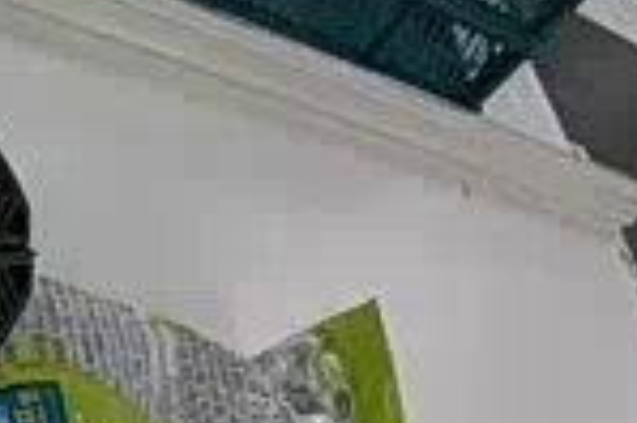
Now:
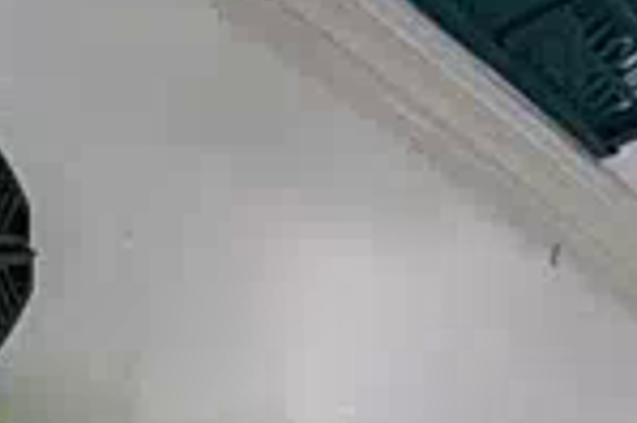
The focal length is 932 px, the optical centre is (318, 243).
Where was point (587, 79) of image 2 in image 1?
[438, 65]
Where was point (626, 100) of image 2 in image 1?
[472, 70]
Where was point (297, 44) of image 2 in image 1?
[242, 101]
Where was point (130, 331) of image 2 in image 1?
[220, 299]
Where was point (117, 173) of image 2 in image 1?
[171, 208]
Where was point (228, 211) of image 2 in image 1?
[246, 214]
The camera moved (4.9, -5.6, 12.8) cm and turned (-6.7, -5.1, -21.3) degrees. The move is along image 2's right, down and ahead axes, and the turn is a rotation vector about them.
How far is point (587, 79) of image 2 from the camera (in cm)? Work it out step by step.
Same point in image 1: (438, 65)
Lens distortion: small
With the camera's turn undone = (438, 65) rotated by (6.7, 5.1, 21.3) degrees = (606, 22)
Parallax in y = 22 - 79 = -57 px
Pixels from centre = 22 - 243 = -221 px
Depth = (focal length · move down - pixels from centre · move ahead) / parallax = (932 · (-5.6) - (-221) · 12.8) / (-57) = (-5219.2 - (-2828.8)) / (-57) = -2390.4 / (-57) = 41.9 cm
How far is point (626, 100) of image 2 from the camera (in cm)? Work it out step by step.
Same point in image 1: (472, 70)
Lens distortion: small
With the camera's turn undone = (472, 70) rotated by (6.7, 5.1, 21.3) degrees = (638, 39)
Parallax in y = 39 - 100 = -61 px
Pixels from centre = 39 - 243 = -204 px
Depth = (focal length · move down - pixels from centre · move ahead) / parallax = (932 · (-5.6) - (-204) · 12.8) / (-61) = (-5219.2 - (-2611.2)) / (-61) = -2608 / (-61) = 42.8 cm
